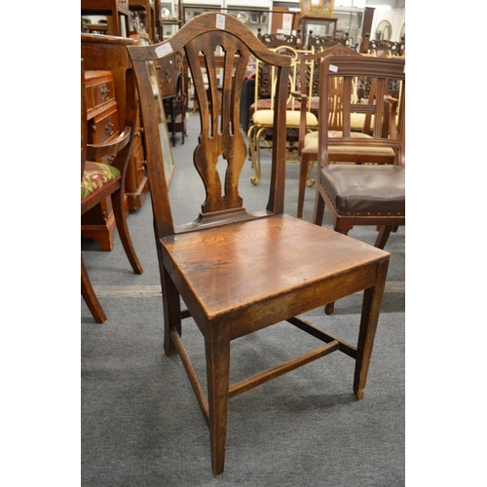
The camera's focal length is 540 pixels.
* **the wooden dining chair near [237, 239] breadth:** 0.52m
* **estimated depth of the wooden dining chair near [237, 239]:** 1.26m
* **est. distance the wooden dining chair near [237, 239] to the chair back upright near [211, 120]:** 0.29m
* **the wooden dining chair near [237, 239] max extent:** 1.02m
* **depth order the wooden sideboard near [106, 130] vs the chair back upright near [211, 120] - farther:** the wooden sideboard
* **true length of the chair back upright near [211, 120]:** 0.50m
